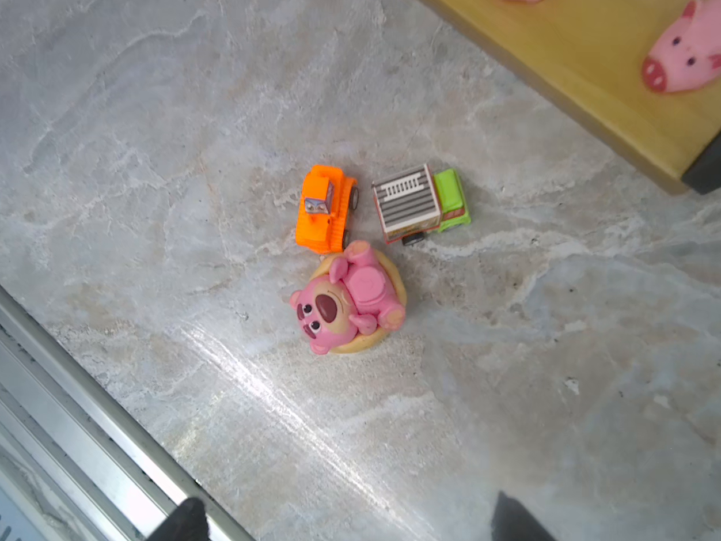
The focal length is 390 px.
Is the orange car at (326,210) at a distance of less than 60 mm from the tips of the gripper fingers? Answer yes or no.
no
Report the horizontal and vertical correction that brings the gripper in line with the grey-green car at (418,204). (Unit: millimetres)
36 right, 40 up
Robot self-check: advance 60 mm in gripper direction; still short of the grey-green car at (418,204)? Answer yes or no.
yes
